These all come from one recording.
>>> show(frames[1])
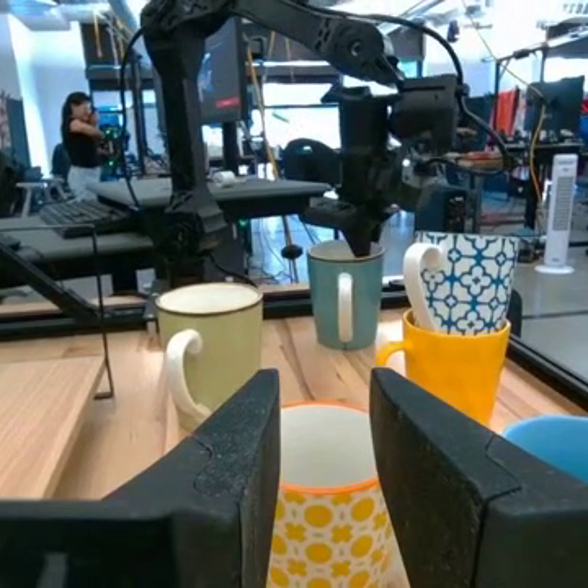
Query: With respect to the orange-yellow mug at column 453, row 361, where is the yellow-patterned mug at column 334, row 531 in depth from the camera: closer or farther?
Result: closer
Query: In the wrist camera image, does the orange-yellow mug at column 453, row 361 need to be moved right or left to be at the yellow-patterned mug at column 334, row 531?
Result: left
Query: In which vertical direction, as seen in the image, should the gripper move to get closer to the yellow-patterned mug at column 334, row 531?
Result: down
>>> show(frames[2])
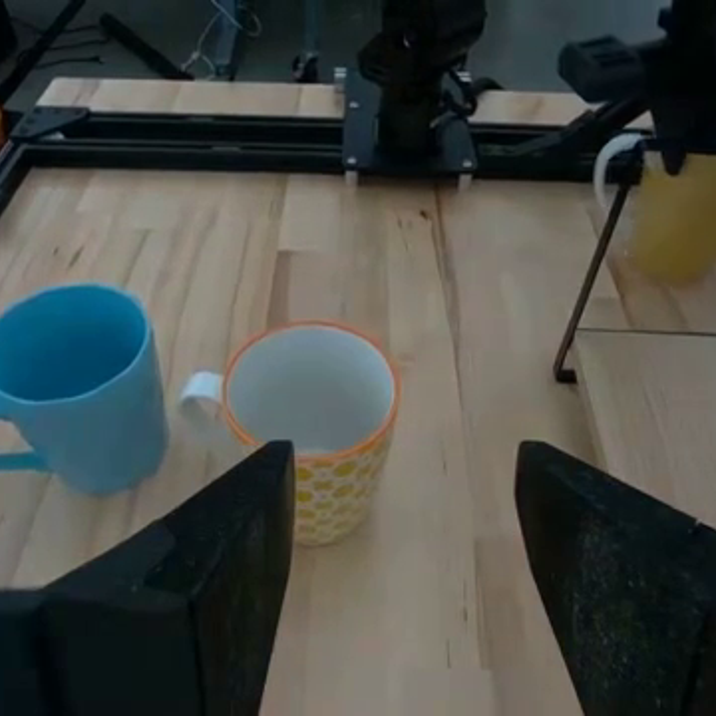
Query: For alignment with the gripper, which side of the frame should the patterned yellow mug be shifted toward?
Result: right
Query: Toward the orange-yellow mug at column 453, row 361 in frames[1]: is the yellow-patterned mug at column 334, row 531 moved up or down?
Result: up
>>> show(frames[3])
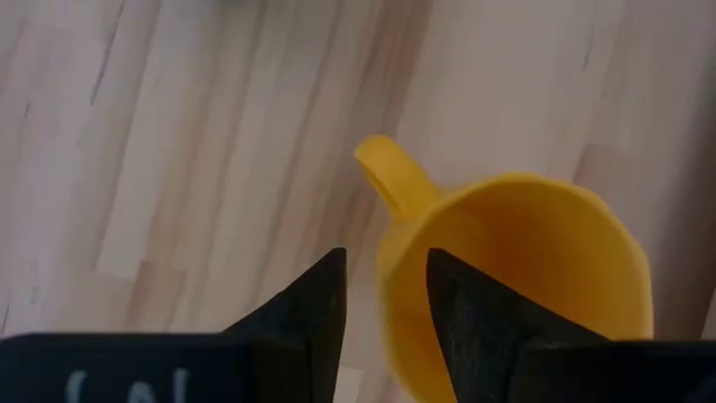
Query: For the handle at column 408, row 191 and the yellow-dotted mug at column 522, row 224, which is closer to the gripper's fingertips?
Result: handle
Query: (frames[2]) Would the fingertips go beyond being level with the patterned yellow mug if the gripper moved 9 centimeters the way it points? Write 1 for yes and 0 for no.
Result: 0
